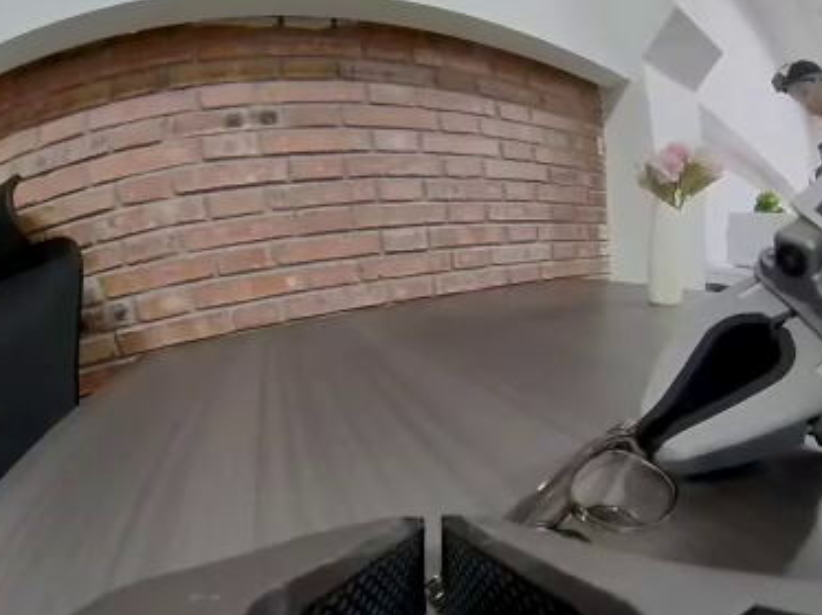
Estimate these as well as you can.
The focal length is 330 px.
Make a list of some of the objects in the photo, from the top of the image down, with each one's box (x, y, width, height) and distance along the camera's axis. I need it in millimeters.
pink flower bouquet: [637, 143, 84, 66], 472 mm
white flower vase: [646, 195, 55, 110], 540 mm

